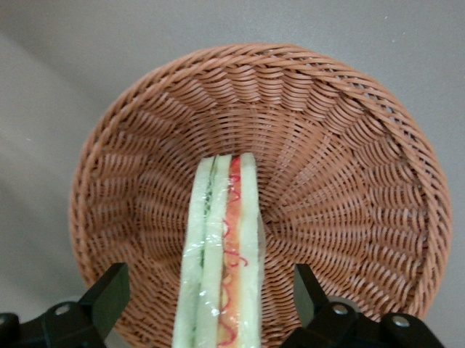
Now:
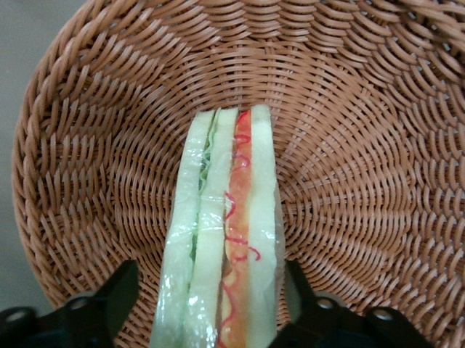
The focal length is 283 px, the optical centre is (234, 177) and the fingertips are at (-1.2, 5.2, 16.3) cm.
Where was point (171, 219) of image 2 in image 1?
[185, 239]
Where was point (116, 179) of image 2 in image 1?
[141, 208]
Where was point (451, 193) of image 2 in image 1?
[394, 212]
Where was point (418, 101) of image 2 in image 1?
[363, 145]
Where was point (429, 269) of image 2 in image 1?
[384, 270]
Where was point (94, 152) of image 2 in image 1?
[125, 188]
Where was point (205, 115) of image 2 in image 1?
[208, 161]
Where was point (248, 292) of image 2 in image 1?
[239, 287]
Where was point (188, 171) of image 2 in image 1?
[196, 204]
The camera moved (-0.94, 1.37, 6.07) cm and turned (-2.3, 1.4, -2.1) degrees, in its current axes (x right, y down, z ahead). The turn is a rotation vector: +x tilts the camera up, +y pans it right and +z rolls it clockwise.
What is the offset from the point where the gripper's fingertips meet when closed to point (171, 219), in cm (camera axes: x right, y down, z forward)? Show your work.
In image 1: (185, 239)
Lens distortion: small
Corrected for the turn = (185, 239) rotated by (2.3, -1.4, 2.1) degrees = (176, 226)
Parallax in y = 226 − 219 = 7 px, too small to triangulate
Estimated depth ≈ 14.3 cm
Right of the camera = (x − centre x) × depth ÷ focal length = (171 − 234) × 14.3 ÷ 283 = -3.2 cm
Down from the camera = (y − centre y) × depth ÷ focal length = (219 − 177) × 14.3 ÷ 283 = 2.1 cm
Offset = (right, down, depth) − fingertips = (-3.2, 2.1, 14.3) − (-1.2, 5.2, 16.3) = (-2.0, -3.1, -2.0) cm
Would the fingertips close on that exact spot? no
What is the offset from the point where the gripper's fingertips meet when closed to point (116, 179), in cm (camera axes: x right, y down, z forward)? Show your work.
In image 1: (141, 208)
Lens distortion: small
Corrected for the turn = (141, 208) rotated by (2.3, -1.4, 2.1) degrees = (133, 193)
Parallax in x = 133 − 116 = 17 px
Pixels from centre = 133 − 234 = -101 px
Depth = (focal length × move right − pixels from centre × move ahead) ÷ parallax = (283 × (-0.94) − (-101) × 6.07) ÷ 17 = (-266.02 − (-613.07)) ÷ 17 = 347.05 ÷ 17 = 20.4 cm
Right of the camera = (x − centre x) × depth ÷ focal length = (116 − 234) × 20.4 ÷ 283 = -8.5 cm
Down from the camera = (y − centre y) × depth ÷ focal length = (179 − 177) × 20.4 ÷ 283 = 0.1 cm
Offset = (right, down, depth) − fingertips = (-8.5, 0.1, 20.4) − (-1.2, 5.2, 16.3) = (-7.3, -5.1, 4.1) cm
Would the fingertips close on that exact spot? no
